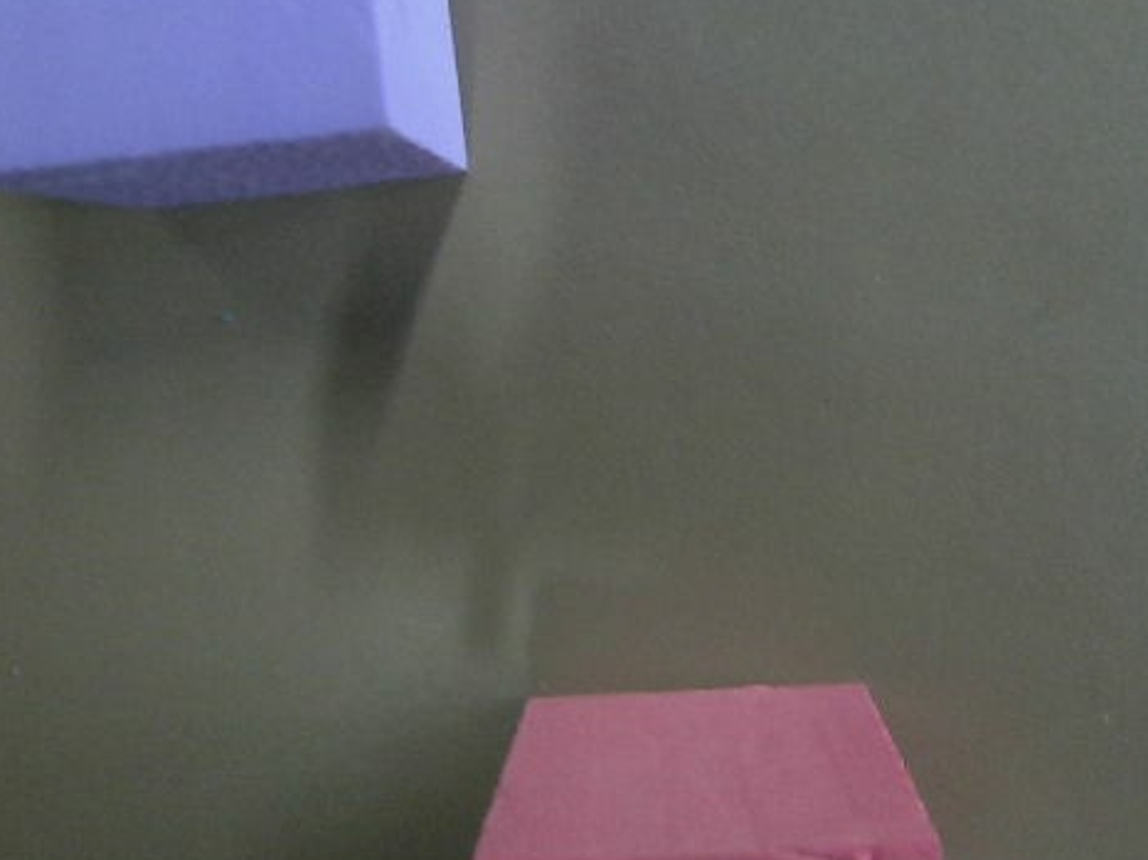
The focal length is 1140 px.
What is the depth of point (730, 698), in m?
0.205
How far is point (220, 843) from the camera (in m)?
0.209
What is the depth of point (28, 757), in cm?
20.9
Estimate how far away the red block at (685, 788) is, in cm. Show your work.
Physical size ≈ 6.3 cm
Endpoints: (496, 788), (917, 788)
Size in pixels = 917 − 496 = 421 px
Depth = focal length × physical size ÷ size in pixels = 1140 × 6.3 ÷ 421 = 17.1 cm
